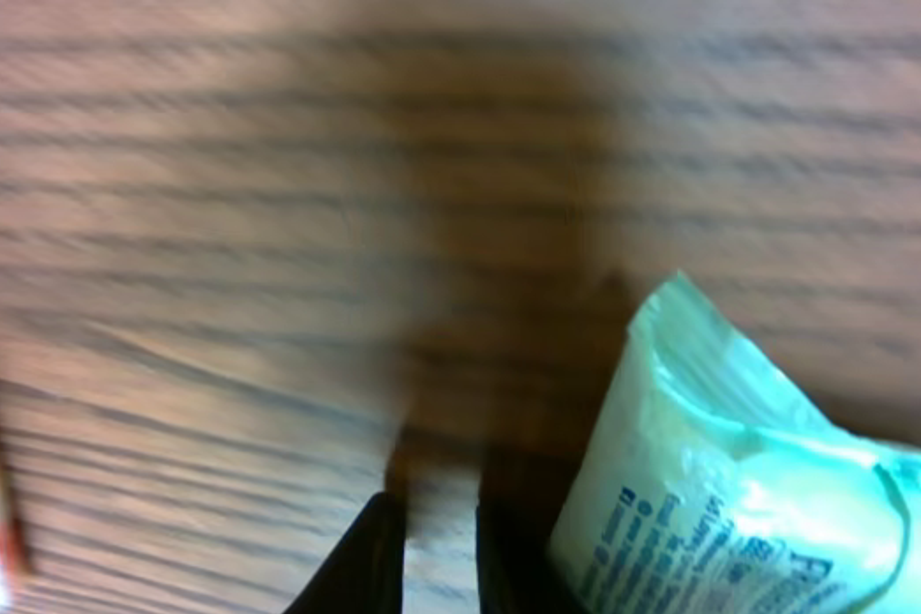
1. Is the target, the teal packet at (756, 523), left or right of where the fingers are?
Right
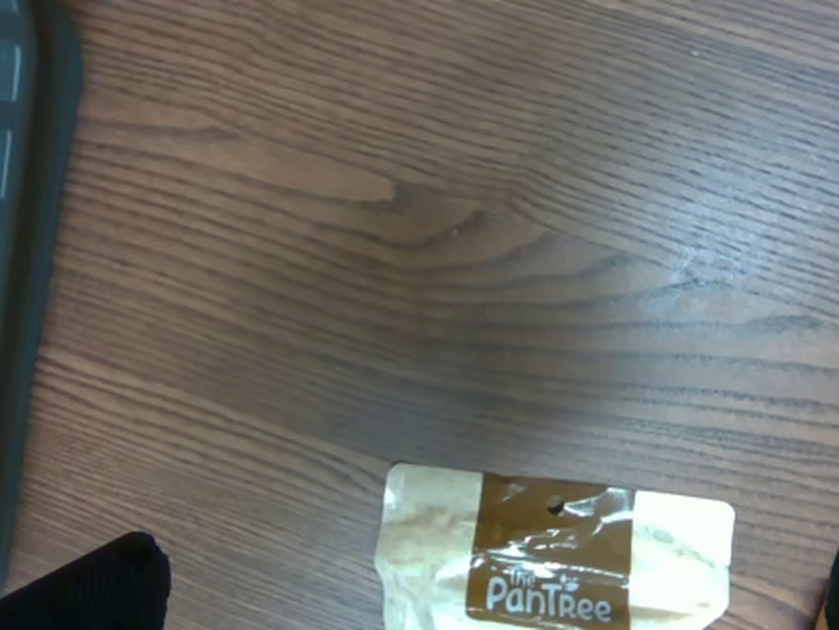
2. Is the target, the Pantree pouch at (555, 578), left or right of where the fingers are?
Right
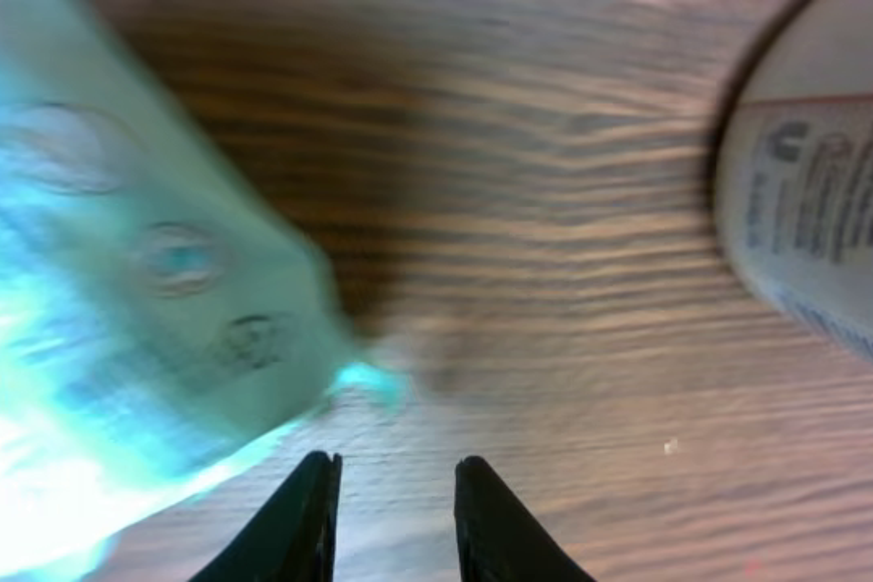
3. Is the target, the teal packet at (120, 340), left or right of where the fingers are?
Left
